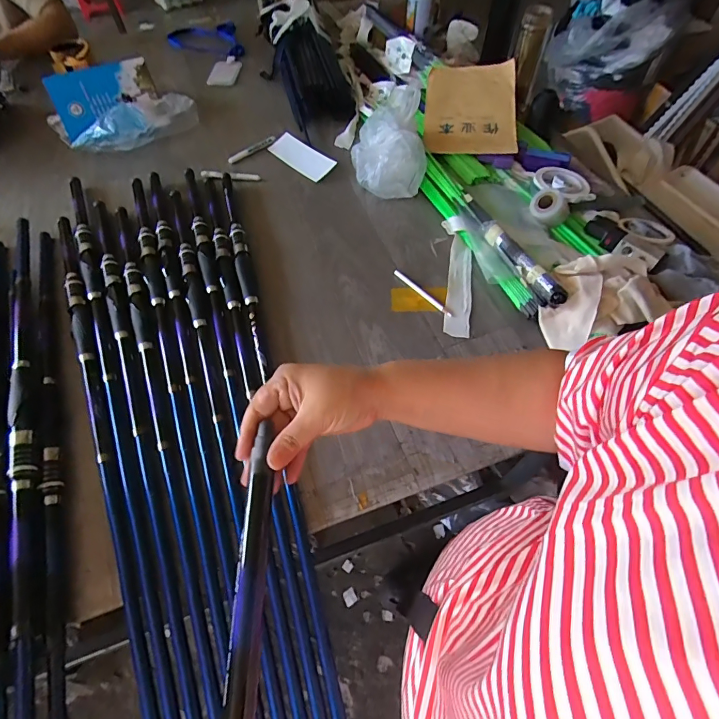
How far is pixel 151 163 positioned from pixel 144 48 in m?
0.497

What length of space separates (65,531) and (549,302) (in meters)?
0.701

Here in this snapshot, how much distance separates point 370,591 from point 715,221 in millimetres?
1376

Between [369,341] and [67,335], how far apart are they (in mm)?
461

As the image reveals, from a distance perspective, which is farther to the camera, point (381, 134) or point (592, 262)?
point (381, 134)

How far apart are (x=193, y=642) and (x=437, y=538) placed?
90.2 cm

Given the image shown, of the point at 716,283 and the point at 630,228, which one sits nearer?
the point at 716,283

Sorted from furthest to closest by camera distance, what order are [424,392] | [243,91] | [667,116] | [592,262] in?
[667,116] > [243,91] > [592,262] > [424,392]

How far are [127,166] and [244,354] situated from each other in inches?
22.67

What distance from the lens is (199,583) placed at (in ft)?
1.533

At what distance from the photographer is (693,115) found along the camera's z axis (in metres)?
1.936

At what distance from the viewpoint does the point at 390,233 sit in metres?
0.761

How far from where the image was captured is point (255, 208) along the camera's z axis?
2.579 feet

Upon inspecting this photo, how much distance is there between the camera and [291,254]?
731 millimetres

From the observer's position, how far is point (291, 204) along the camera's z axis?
815 mm

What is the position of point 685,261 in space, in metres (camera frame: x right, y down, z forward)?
(0.526, -0.158, 0.666)

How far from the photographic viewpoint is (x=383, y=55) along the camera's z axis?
1.056 metres

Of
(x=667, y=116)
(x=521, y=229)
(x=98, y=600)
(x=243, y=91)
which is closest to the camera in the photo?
(x=98, y=600)

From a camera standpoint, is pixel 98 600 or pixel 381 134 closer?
pixel 98 600

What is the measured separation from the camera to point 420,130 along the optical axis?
2.918ft

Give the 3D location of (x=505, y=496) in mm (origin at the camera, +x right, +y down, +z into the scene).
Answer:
(421, 394, 1188)

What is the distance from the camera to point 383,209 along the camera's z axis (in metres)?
0.805

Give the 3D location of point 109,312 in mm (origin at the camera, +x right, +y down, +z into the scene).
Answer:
(-392, -73, 645)
